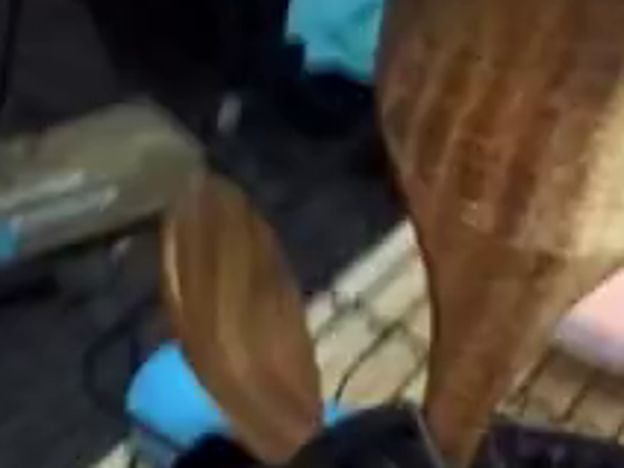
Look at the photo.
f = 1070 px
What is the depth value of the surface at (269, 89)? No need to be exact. Estimated at 237 cm.
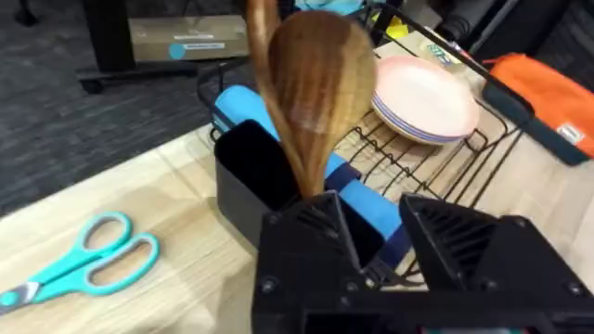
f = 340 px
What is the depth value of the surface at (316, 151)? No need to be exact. Estimated at 23 cm.
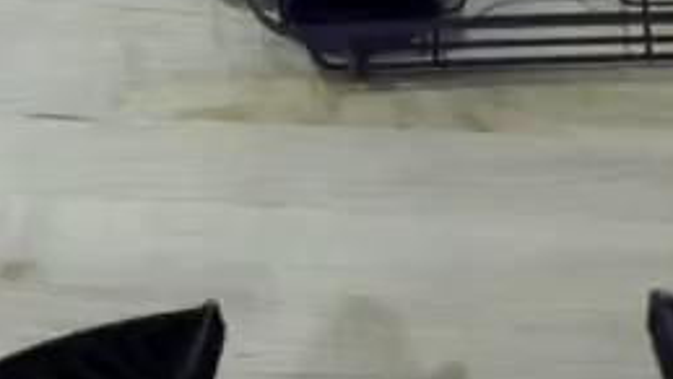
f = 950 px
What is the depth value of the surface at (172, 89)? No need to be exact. Estimated at 53 cm.
